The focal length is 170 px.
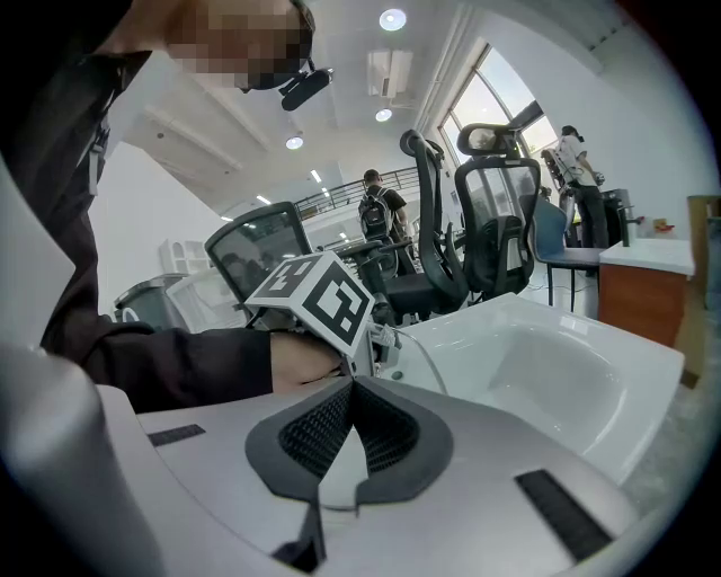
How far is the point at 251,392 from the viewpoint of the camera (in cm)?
9.9

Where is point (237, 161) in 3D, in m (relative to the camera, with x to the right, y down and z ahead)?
(-3.651, -3.963, 3.789)

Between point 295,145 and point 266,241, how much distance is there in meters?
5.478

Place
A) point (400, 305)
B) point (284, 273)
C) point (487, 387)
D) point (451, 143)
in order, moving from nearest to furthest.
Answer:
point (284, 273) < point (487, 387) < point (400, 305) < point (451, 143)

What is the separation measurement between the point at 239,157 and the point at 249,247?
230.77 inches

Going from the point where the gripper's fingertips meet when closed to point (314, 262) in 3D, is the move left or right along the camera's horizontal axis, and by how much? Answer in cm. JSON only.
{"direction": "left", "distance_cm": 2.7}

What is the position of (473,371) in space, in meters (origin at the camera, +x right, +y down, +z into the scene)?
(0.219, 0.150, 0.266)

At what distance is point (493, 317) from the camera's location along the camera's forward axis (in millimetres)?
303

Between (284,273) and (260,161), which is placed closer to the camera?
(284,273)

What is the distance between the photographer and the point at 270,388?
11.0 cm

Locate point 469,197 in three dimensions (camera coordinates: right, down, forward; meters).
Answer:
(0.481, -0.402, 0.598)

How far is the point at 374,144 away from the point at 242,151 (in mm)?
4170

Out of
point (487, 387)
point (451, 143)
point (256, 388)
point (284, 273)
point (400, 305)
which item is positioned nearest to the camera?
point (256, 388)

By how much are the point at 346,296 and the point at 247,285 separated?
77.5 cm

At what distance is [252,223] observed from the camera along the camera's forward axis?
0.575 m

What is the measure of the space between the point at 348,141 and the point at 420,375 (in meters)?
6.456

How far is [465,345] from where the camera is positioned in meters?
0.275

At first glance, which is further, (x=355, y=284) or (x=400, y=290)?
(x=400, y=290)

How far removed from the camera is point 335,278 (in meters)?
0.133

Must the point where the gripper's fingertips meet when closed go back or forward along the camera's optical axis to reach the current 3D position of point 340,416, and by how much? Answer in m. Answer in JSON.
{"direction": "back", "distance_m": 0.020}

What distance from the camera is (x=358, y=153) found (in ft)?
15.418

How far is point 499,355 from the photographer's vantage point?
0.258 meters

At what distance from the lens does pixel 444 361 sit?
275 mm

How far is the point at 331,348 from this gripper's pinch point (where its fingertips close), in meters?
0.027

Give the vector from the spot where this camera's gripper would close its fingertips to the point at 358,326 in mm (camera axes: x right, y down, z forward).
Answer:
(9, -24, 31)

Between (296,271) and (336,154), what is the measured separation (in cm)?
628.0

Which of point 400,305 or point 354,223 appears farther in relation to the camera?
point 354,223
